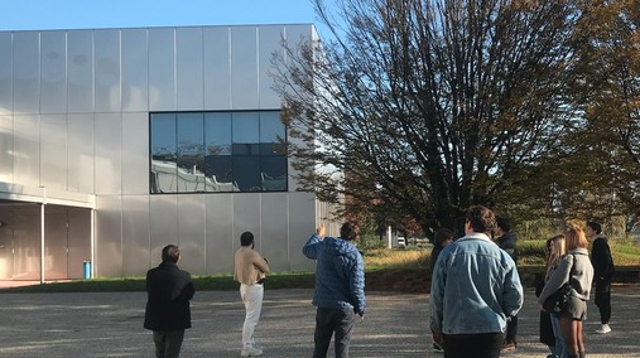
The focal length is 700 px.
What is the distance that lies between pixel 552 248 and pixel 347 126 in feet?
34.6

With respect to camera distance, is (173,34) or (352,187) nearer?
(352,187)

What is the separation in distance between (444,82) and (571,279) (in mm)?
10401

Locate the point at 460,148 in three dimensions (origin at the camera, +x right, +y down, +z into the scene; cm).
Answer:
(342, -76, 1679)

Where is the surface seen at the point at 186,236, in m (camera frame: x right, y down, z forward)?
(-5.33, 2.32, 28.27)

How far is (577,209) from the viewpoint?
19.2 m

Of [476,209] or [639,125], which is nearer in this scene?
[476,209]

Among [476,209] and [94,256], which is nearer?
[476,209]

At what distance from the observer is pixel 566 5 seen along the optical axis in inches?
625

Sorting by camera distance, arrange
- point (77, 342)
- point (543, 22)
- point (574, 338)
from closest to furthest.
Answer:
point (574, 338)
point (77, 342)
point (543, 22)

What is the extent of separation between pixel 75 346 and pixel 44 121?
2028 cm

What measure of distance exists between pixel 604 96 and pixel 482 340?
1380cm

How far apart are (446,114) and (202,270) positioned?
14638 millimetres

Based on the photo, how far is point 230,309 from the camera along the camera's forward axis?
15824 mm

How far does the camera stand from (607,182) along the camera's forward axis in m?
18.7

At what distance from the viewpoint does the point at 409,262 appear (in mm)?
28917

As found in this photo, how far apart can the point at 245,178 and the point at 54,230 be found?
836 centimetres

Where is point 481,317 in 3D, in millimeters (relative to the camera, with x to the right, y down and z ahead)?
(1092, 934, 4594)

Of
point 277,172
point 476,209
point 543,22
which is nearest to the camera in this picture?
point 476,209

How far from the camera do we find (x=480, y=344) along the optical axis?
4.62 m

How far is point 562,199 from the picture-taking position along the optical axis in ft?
59.3

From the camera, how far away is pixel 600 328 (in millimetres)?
10578

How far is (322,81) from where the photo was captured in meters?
17.9
